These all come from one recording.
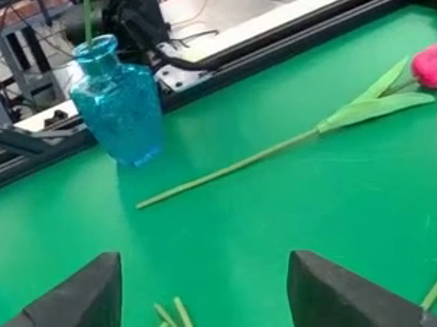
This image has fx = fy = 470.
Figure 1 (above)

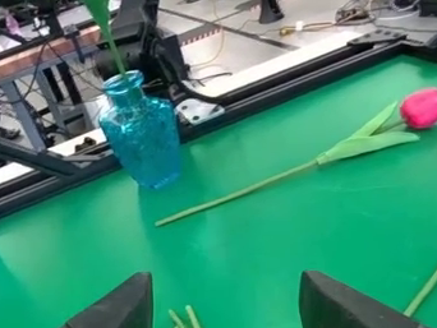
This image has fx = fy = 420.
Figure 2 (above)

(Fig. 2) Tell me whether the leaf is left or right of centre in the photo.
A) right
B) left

A) right

